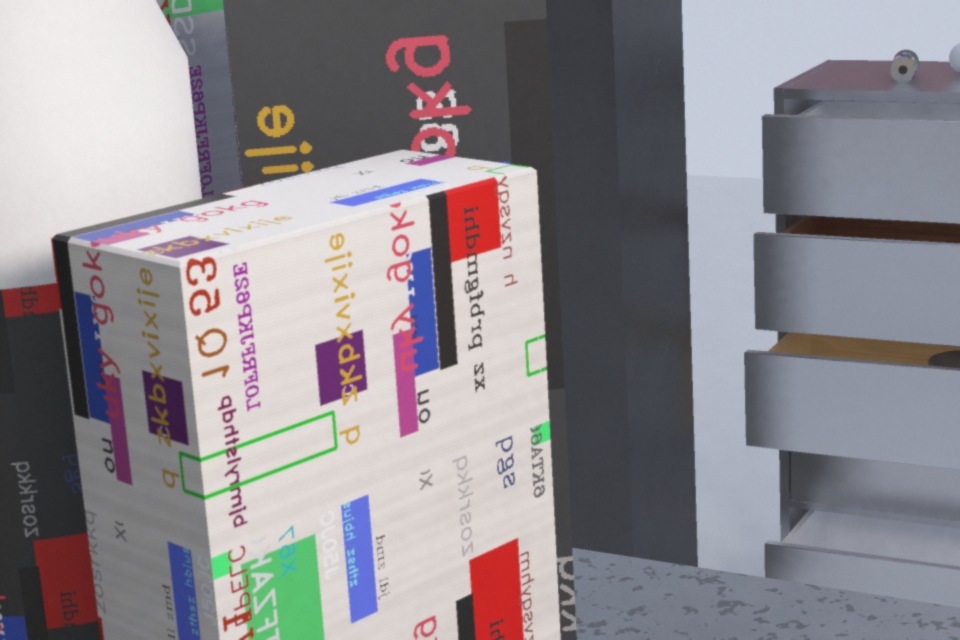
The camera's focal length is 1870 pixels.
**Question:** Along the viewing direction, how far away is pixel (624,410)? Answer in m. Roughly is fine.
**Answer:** 2.1 m

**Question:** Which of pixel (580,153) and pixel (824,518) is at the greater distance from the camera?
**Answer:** pixel (824,518)

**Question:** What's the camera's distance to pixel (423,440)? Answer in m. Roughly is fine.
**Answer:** 0.4 m

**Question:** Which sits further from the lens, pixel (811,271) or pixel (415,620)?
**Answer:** pixel (811,271)

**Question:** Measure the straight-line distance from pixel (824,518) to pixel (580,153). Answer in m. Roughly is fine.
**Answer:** 0.8 m

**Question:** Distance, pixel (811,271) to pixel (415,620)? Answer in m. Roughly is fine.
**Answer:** 1.9 m

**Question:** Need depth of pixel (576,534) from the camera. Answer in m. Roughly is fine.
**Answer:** 2.2 m

